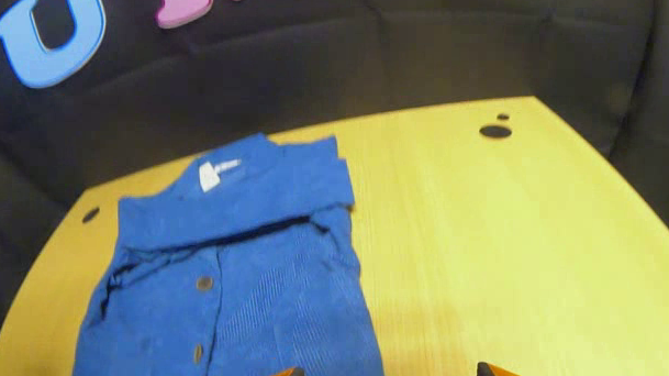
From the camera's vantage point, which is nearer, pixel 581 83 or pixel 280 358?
pixel 280 358

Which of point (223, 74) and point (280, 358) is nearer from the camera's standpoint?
point (280, 358)

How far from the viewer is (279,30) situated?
1.838ft

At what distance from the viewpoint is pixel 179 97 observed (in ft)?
2.121

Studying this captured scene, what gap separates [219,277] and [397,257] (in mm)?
219

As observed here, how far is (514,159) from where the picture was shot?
47.4cm

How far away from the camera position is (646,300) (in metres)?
0.228

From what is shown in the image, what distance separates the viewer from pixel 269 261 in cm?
40.9

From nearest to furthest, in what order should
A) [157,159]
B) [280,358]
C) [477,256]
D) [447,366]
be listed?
[447,366]
[280,358]
[477,256]
[157,159]

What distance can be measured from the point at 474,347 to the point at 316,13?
0.595 m

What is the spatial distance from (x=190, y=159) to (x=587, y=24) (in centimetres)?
90.0

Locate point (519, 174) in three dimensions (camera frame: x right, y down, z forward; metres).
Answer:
(0.255, -0.029, 0.443)

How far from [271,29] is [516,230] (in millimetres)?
532

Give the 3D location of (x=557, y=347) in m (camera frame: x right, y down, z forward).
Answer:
(0.192, 0.153, 0.229)

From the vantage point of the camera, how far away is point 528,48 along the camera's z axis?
562 mm

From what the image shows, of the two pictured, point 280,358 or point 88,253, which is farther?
point 88,253

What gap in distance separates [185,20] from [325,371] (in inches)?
25.46

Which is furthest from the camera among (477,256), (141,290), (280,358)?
(141,290)

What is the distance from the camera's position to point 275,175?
0.562 metres

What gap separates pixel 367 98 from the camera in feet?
2.199

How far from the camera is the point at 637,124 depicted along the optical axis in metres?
0.602

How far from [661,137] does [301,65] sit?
827mm

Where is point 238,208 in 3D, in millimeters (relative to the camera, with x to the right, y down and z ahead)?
(-144, 31, 514)
